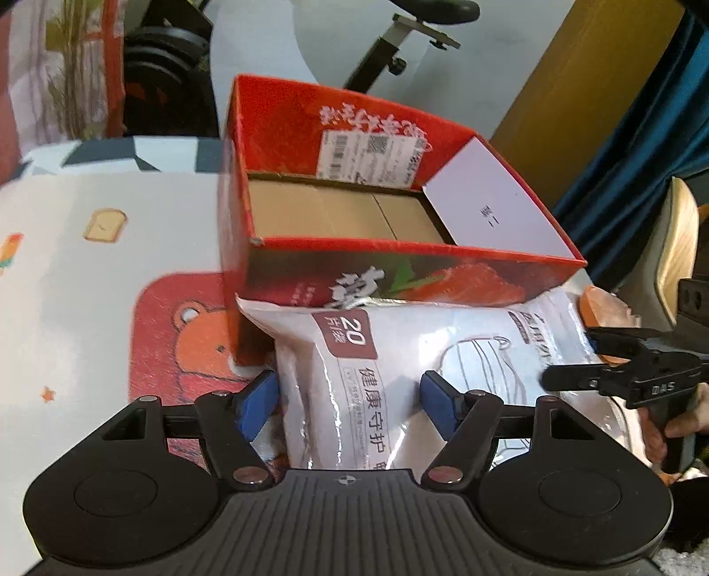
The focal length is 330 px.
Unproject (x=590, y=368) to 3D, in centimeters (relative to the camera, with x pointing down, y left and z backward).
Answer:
(4.9, -17.3, -18.6)

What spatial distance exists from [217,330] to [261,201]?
15.5 cm

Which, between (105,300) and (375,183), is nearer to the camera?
(105,300)

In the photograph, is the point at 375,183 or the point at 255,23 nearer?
the point at 375,183

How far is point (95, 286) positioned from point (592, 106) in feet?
3.25

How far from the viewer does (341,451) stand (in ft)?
0.44

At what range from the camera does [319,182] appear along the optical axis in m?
0.38

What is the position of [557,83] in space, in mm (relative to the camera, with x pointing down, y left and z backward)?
(-470, -457, -497)

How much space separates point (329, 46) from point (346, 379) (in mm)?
1117

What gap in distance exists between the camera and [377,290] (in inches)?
7.45

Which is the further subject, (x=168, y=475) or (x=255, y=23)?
(x=255, y=23)

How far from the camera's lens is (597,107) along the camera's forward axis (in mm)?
542

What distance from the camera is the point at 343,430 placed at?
0.441ft

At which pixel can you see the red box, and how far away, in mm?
[399,274], 182 mm

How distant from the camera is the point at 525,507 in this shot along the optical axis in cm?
4.6

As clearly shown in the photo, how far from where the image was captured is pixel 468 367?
0.17m

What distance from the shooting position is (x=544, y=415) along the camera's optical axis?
0.08 m

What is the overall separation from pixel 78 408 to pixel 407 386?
21.7 cm

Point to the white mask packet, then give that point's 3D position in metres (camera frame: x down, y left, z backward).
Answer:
[399, 355], at (0.027, -0.025, -0.157)
